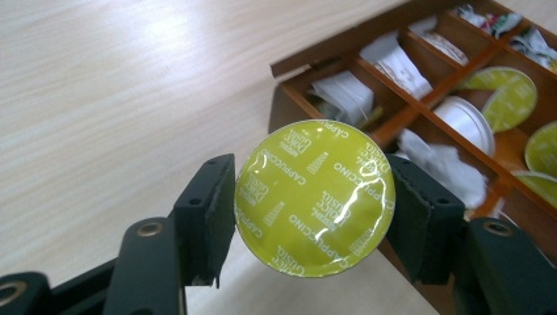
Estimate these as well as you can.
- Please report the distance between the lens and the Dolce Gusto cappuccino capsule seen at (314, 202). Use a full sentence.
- From the lens, the Dolce Gusto cappuccino capsule seen at (314, 202) is about 7.9cm away.
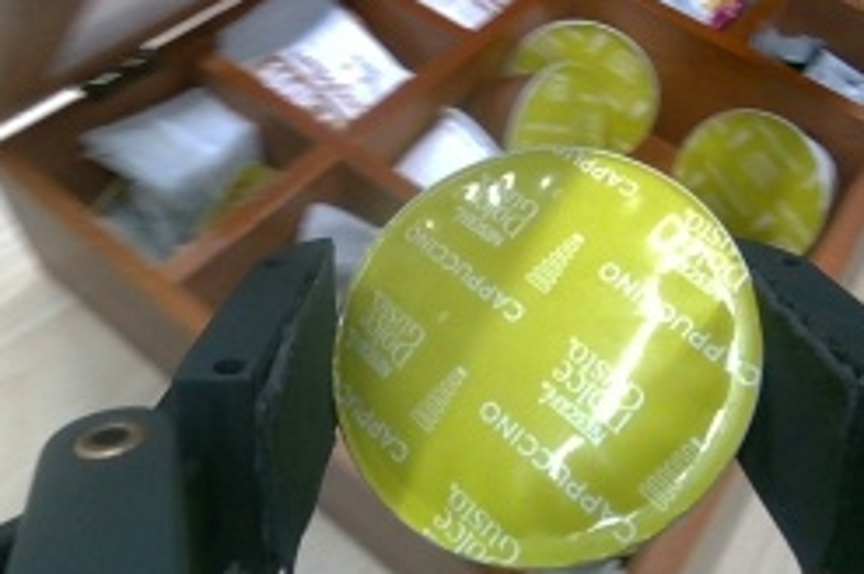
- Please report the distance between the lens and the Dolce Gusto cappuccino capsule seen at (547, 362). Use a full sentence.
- From the lens, the Dolce Gusto cappuccino capsule seen at (547, 362) is about 8.0cm away.
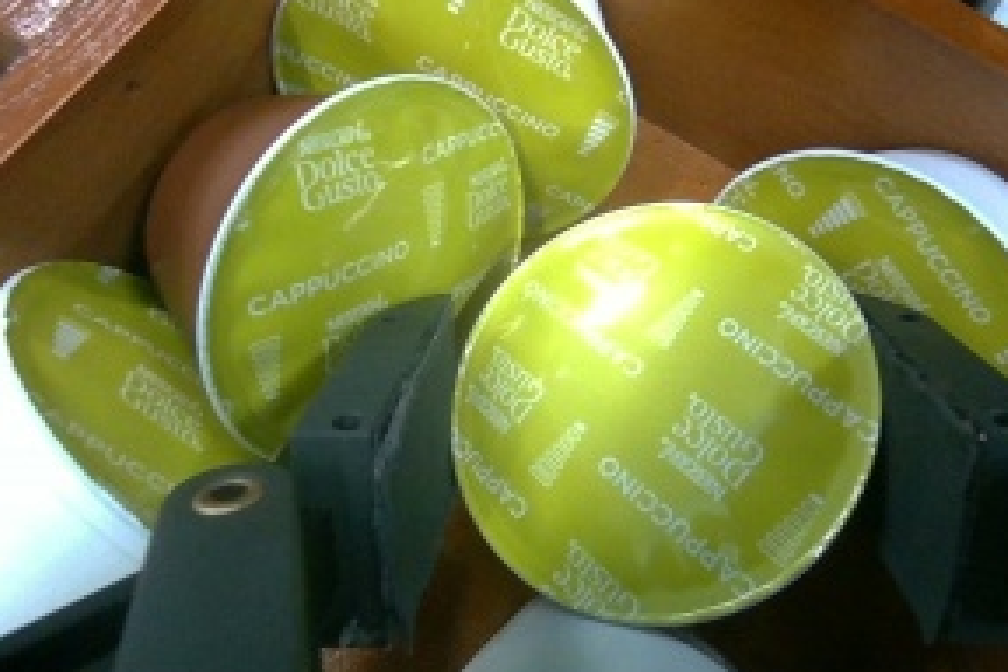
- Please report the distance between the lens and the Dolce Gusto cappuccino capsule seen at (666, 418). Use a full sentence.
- From the lens, the Dolce Gusto cappuccino capsule seen at (666, 418) is about 7.7cm away.
